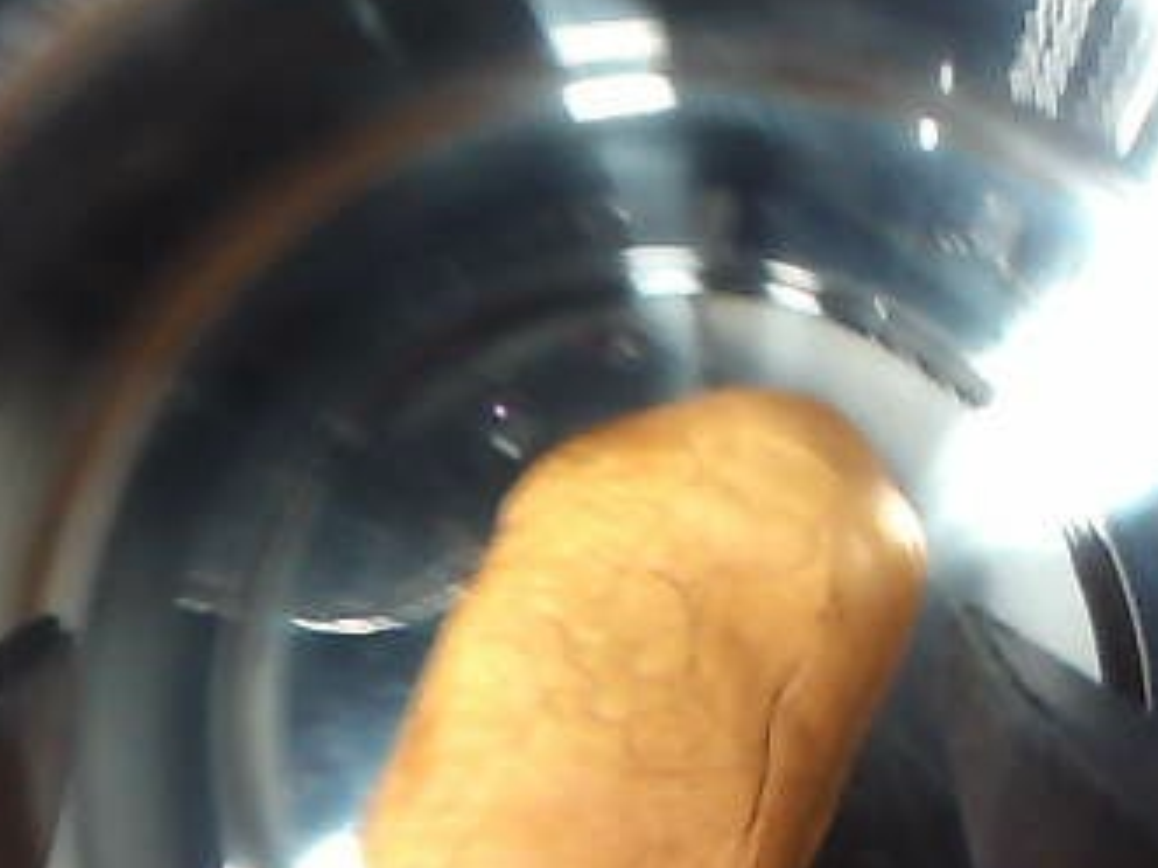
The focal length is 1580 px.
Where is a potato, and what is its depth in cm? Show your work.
Location: (669, 649)
Endpoints: (435, 651), (828, 819)
Size in the image = √((828 - 435)² + (819 - 651)²) = 427 px
Actual size ≈ 4.8 cm
Depth = focal length · actual size / size in the image = 1580 · 4.8 / 427 = 17.8 cm
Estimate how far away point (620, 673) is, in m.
0.175
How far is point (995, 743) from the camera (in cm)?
11.3
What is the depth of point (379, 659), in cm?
25.2
